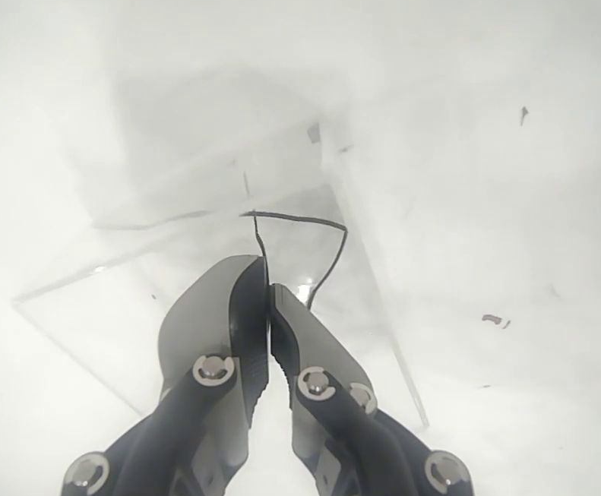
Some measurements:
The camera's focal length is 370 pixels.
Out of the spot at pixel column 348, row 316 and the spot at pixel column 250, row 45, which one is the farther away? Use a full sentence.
Of the spot at pixel column 348, row 316 and the spot at pixel column 250, row 45, the more remote from the camera is the spot at pixel column 348, row 316.
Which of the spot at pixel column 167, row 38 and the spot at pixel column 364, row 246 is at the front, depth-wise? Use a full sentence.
Between the spot at pixel column 167, row 38 and the spot at pixel column 364, row 246, the lens is nearest to the spot at pixel column 167, row 38.
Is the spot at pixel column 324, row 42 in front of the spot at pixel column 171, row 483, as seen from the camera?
nope
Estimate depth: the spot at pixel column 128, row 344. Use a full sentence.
Seen from the camera, the spot at pixel column 128, row 344 lies at a depth of 167 millimetres.
